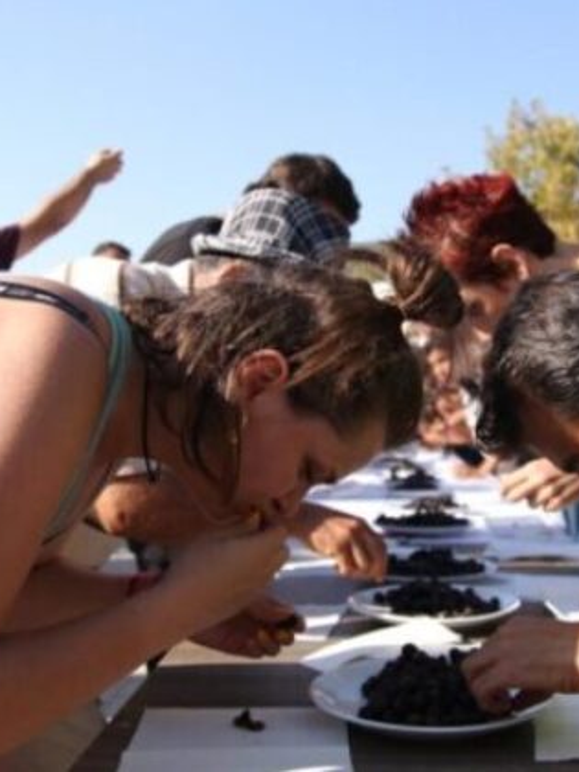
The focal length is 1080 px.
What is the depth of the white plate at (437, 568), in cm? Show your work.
Edges: (387, 568), (487, 568)
Physical size ≈ 26.3 cm
Size in the image = 487 - 387 = 100 px
Distance from the camera = focal length * physical size / size in the image = 1080 * 26.3 / 100 = 284.0 cm
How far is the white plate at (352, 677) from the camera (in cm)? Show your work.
Edges: (310, 697), (549, 698)
Physical size ≈ 38.8 cm
Size in the image = sqrt((549 - 310)^2 + (698 - 697)^2) = 239 px
Distance from the camera = focal length * physical size / size in the image = 1080 * 38.8 / 239 = 175.3 cm
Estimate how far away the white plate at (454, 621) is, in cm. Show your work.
Edges: (346, 603), (522, 603)
Physical size ≈ 38.8 cm
Size in the image = 522 - 346 = 176 px
Distance from the camera = focal length * physical size / size in the image = 1080 * 38.8 / 176 = 238.1 cm
